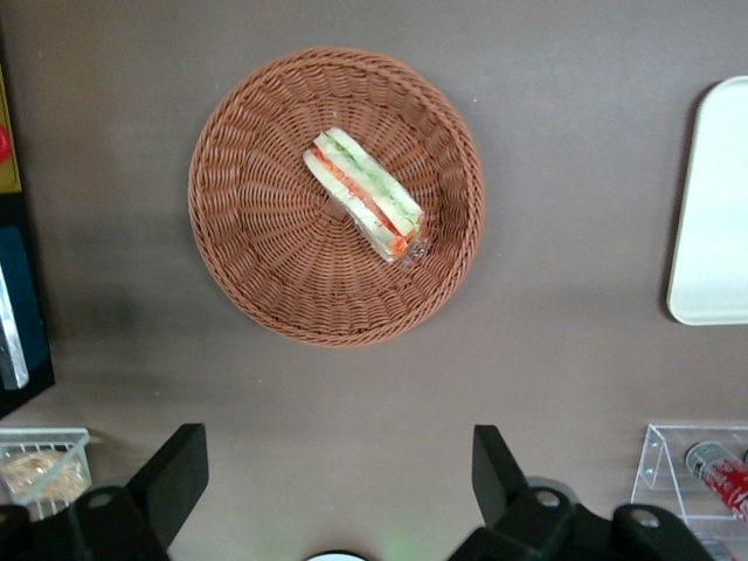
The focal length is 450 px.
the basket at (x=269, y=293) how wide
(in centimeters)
29.1 cm
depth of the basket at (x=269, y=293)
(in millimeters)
500 mm
